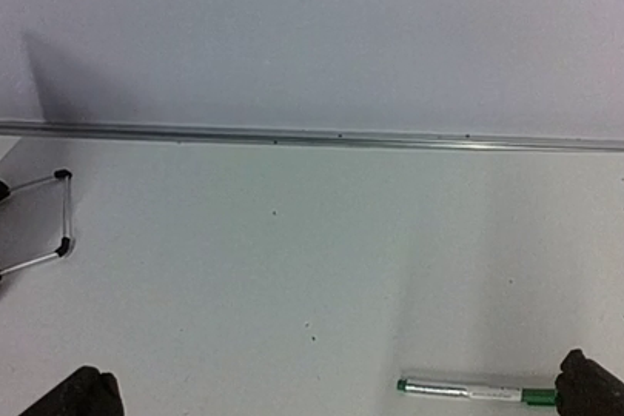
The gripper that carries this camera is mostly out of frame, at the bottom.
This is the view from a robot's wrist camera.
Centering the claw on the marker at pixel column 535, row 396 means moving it 15 centimetres to the right and 25 centimetres down.
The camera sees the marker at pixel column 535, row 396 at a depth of 36 centimetres.
